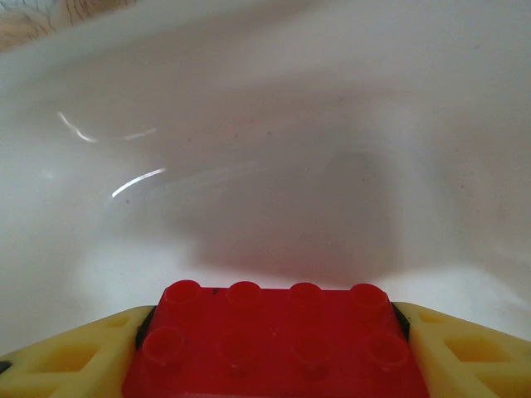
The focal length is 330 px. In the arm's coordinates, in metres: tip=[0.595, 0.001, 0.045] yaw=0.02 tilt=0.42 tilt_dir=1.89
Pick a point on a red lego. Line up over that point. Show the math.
Red lego: pixel (244, 340)
Where the gripper would land: (272, 322)
Offset right in the picture ~ -0.004 m
Offset up in the picture ~ 0.006 m (measured parallel to the ground, though from here the point appears below the landing spot)
Picture right, in the arm's axes = (cos(yaw), sin(yaw)) = (cos(0.02), sin(0.02)) = (1.000, 0.020)
Picture up, in the arm's axes = (-sin(yaw), cos(yaw)) = (-0.020, 1.000)
Move = offset right * picture right + offset up * picture up = -0.004 * (1.000, 0.020) + 0.006 * (-0.020, 1.000) = (-0.004, 0.006) m
Goal = tip + move = (0.595, 0.001) + (-0.004, 0.006) = (0.591, 0.007) m
Distance to move = sqrt((-0.004)**2 + 0.006**2) = 0.007 m
Lined up before moving (within 0.02 m)? 0.007 < 0.02, so yes
